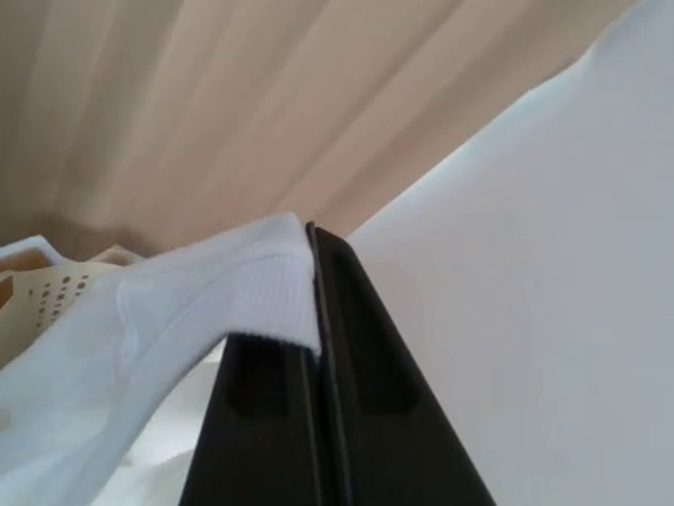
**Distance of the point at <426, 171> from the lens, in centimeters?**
115.8 cm

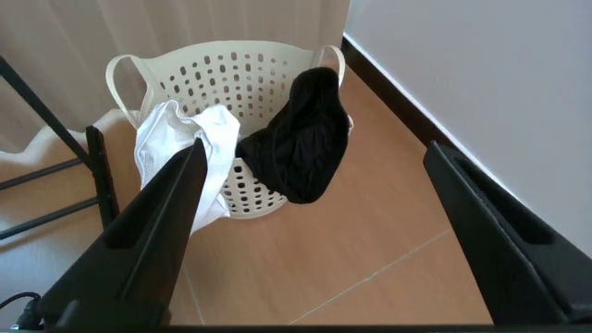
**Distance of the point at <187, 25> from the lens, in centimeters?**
83.8 cm

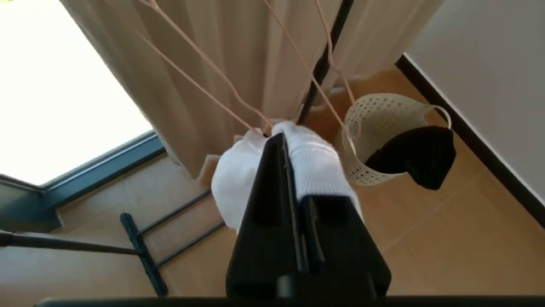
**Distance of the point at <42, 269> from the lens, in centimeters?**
113.2 cm

